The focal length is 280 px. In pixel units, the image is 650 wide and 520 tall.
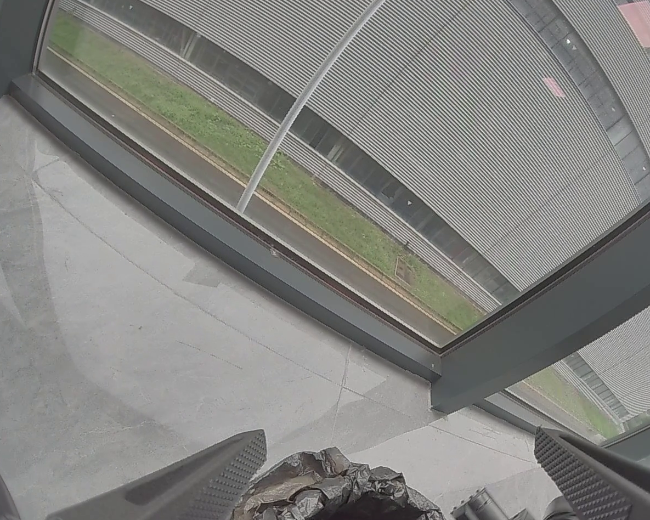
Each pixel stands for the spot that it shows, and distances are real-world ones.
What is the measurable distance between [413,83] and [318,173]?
0.233m

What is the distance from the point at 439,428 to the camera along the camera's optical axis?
585 mm

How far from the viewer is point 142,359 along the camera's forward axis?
397 millimetres

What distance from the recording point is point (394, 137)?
474 millimetres

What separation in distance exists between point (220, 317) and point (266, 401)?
169 millimetres

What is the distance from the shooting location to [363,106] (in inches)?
18.12

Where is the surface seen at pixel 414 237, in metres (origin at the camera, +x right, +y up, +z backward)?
(0.180, 0.047, -0.567)

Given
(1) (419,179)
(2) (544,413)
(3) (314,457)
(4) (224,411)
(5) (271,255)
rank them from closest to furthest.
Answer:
(3) (314,457) → (4) (224,411) → (1) (419,179) → (5) (271,255) → (2) (544,413)

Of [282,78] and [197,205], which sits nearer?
[282,78]

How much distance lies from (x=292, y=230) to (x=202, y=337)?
0.281 m

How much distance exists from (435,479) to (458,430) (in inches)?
6.78

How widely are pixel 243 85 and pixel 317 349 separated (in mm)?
525

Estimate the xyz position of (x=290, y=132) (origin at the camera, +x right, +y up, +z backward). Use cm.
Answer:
(-6.8, 23.2, -51.8)

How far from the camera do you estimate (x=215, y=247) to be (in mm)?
583

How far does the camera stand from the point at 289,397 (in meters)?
0.478

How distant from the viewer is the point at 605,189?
38.4cm

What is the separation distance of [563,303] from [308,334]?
21.38 inches

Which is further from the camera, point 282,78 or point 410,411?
point 410,411

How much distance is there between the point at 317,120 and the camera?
1.621 feet

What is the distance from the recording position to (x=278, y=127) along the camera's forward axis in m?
0.518

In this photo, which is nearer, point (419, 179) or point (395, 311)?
point (419, 179)

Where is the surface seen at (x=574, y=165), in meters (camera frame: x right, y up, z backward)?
(0.441, 0.192, -0.388)

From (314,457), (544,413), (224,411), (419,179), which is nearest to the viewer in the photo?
(314,457)
